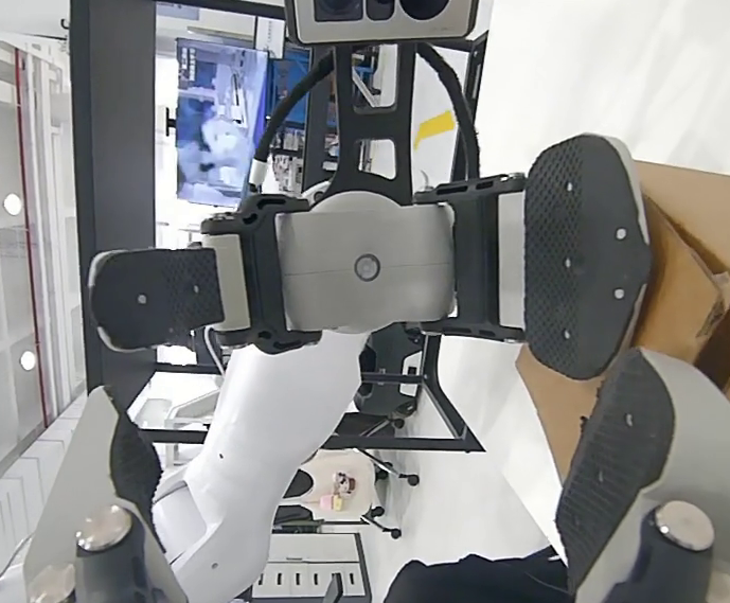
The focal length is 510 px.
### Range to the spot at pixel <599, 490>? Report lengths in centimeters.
8.4 centimeters

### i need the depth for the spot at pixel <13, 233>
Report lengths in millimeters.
4507 millimeters

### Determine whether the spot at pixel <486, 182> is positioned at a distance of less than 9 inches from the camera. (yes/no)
yes

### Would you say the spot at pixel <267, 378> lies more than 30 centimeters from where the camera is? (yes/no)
yes

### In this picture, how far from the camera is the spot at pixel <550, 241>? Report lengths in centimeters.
13.9 centimeters

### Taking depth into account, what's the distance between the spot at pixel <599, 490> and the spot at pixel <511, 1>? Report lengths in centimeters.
44.0 centimeters

